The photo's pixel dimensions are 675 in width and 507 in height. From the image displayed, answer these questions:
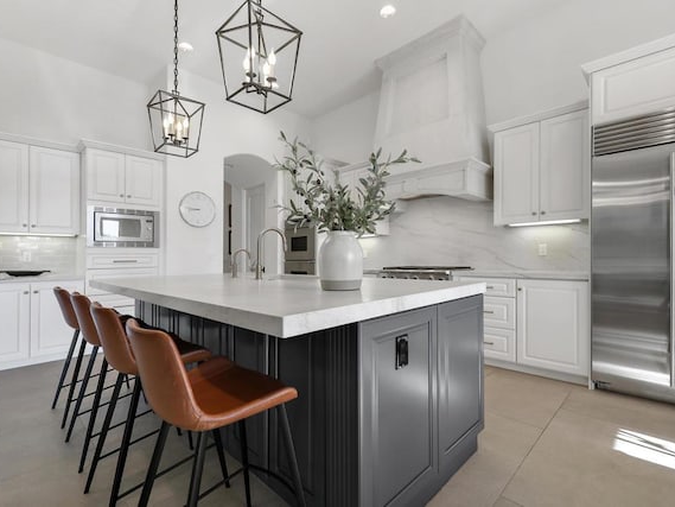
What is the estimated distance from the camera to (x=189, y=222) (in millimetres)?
4687

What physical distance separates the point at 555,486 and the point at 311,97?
543 cm

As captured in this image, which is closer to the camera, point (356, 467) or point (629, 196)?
point (356, 467)

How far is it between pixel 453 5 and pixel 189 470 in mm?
4412

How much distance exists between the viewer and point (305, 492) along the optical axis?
1396 mm

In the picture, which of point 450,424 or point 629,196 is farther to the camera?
point 629,196

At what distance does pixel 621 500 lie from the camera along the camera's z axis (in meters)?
1.61

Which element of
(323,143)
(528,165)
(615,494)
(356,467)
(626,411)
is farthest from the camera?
(323,143)

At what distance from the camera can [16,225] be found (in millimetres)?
3630

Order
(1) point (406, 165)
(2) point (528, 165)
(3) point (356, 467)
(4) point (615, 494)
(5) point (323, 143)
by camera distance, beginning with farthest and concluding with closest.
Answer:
(5) point (323, 143) → (1) point (406, 165) → (2) point (528, 165) → (4) point (615, 494) → (3) point (356, 467)

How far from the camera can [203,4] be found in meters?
3.42

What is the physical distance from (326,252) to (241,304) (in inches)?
21.1

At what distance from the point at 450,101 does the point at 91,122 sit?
4346 mm

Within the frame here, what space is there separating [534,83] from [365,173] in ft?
6.78

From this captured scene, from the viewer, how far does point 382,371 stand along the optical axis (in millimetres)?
1301

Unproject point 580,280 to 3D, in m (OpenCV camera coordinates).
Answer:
(1.96, 0.22, 3.00)

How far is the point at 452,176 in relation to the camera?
3840 mm

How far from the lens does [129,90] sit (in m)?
4.77

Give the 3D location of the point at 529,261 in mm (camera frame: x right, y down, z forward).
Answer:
(1987, 87, 3835)

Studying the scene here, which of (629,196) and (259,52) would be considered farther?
(629,196)

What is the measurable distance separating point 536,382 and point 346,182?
323cm

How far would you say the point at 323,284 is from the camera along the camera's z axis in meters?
1.63

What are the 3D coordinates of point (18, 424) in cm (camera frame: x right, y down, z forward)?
(-202, 108, 223)
